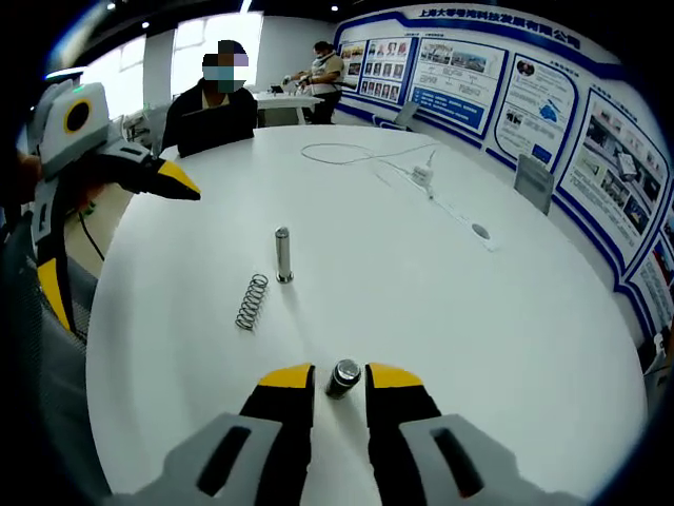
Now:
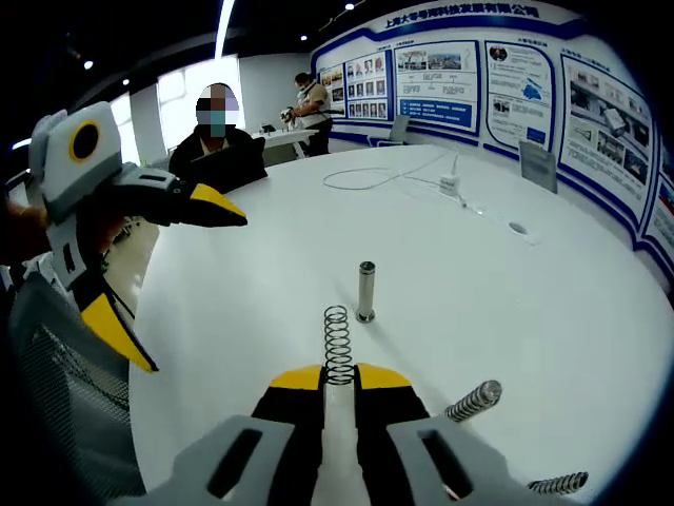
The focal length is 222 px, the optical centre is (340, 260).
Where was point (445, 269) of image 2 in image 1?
[380, 252]
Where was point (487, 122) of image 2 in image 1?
[495, 129]
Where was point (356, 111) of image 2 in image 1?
[368, 88]
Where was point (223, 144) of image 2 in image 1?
[223, 101]
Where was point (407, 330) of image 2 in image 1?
[318, 297]
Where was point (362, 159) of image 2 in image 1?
[346, 135]
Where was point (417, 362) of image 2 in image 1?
[317, 328]
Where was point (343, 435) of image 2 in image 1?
[236, 374]
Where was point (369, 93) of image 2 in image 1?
[385, 74]
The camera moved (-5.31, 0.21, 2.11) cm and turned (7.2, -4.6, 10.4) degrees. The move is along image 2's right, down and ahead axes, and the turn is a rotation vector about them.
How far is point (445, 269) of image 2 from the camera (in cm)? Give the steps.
Same point in image 1: (380, 252)
Lens distortion: too large to triangulate
Estimated depth: about 23.7 cm
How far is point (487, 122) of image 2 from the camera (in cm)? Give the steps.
Same point in image 1: (495, 129)
Lens distortion: too large to triangulate
Estimated depth: about 145.5 cm
